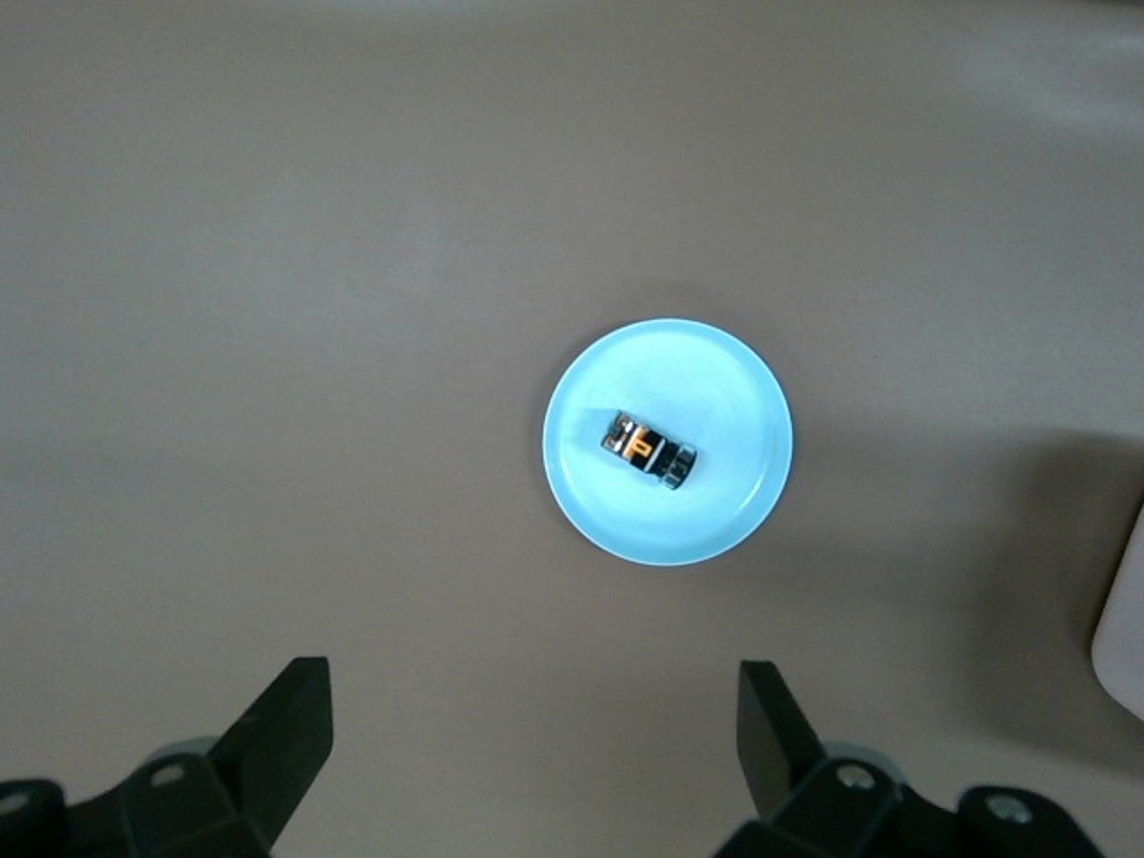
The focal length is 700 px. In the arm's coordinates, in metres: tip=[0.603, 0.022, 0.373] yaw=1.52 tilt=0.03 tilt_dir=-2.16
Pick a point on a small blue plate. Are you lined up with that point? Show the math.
Small blue plate: pixel (590, 503)
Going straight down, the gripper lands at: (578, 482)
Gap right in the picture: about 0.009 m
Gap up in the picture: about -0.017 m
Picture right, in the arm's axes = (cos(yaw), sin(yaw)) = (cos(1.52), sin(1.52)) = (0.051, 0.999)
Picture up, in the arm's axes = (-sin(yaw), cos(yaw)) = (-0.999, 0.051)
Move = gap right * picture right + gap up * picture up = 0.009 * (0.051, 0.999) + (-0.017) * (-0.999, 0.051) = (0.017, 0.008) m
Goal = tip + move = (0.603, 0.022) + (0.017, 0.008) = (0.620, 0.030) m
Distance to move = sqrt(0.017^2 + 0.008^2) = 0.019 m
Lined up (within 0.02 m)? 0.019 < 0.02, so yes
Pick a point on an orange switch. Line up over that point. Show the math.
Orange switch: pixel (647, 449)
Going straight down, the gripper lands at: (578, 482)
Gap right in the picture: about 0.052 m
Gap up in the picture: about 0.029 m
Picture right, in the arm's axes = (cos(yaw), sin(yaw)) = (cos(1.52), sin(1.52)) = (0.051, 0.999)
Picture up, in the arm's axes = (-sin(yaw), cos(yaw)) = (-0.999, 0.051)
Move = gap right * picture right + gap up * picture up = 0.052 * (0.051, 0.999) + 0.029 * (-0.999, 0.051) = (-0.026, 0.053) m
Goal = tip + move = (0.603, 0.022) + (-0.026, 0.053) = (0.577, 0.075) m
Distance to move = sqrt((-0.026)^2 + 0.053^2) = 0.059 m
Already lined up (within 0.02 m)? 0.059 >= 0.02, so no
